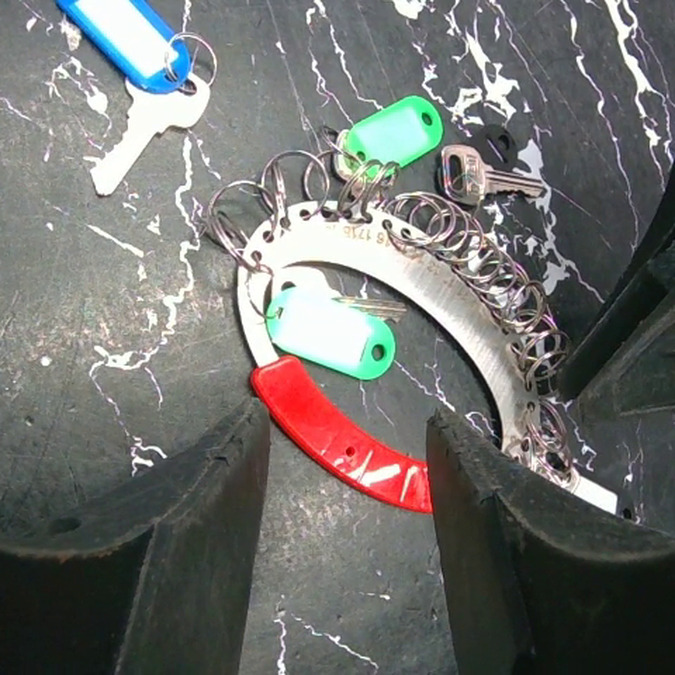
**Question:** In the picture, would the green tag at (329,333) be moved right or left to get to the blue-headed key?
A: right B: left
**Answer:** B

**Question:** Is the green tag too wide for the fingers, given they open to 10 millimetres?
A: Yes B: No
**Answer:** A

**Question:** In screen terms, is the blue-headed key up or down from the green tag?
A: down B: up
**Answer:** B

